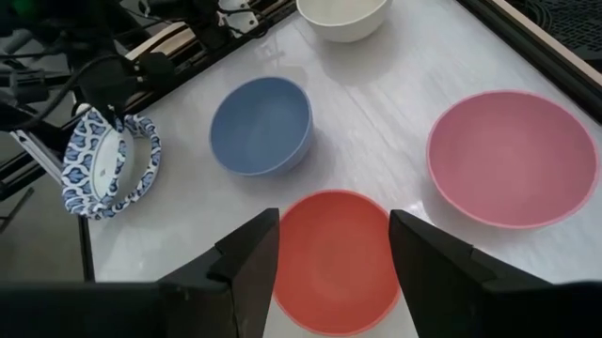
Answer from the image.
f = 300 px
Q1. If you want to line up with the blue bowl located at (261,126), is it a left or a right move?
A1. left

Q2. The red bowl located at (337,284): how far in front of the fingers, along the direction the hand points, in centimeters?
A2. 19.4

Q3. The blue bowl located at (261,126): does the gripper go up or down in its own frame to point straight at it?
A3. down

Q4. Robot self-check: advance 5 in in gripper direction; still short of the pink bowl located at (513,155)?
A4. Yes

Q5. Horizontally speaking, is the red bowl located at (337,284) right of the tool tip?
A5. Yes

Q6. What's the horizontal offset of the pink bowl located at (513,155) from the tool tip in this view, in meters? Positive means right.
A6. 0.229

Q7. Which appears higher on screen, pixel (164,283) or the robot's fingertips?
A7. The robot's fingertips

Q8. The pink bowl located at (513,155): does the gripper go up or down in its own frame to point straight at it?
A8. down

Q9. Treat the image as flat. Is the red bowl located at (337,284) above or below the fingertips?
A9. Below

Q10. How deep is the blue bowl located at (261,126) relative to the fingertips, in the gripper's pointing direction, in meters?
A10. 0.365

